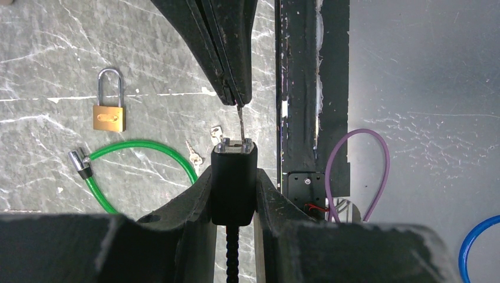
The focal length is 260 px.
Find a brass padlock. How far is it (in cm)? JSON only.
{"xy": [108, 115], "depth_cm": 46.5}
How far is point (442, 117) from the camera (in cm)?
45.0
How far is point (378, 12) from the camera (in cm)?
42.9
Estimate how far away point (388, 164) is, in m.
0.461
